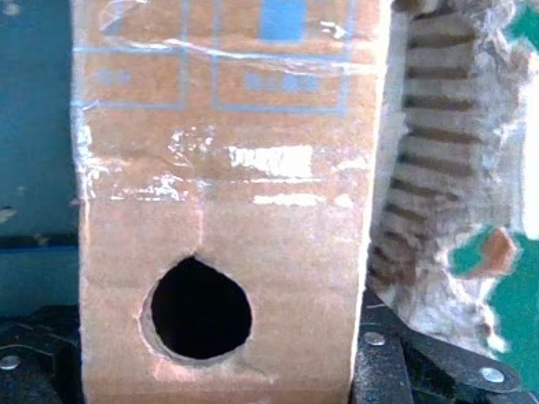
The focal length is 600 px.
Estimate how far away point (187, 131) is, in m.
0.095
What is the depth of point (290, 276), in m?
0.100
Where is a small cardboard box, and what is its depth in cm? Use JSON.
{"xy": [233, 7], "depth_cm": 9.0}
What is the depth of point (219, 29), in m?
0.091
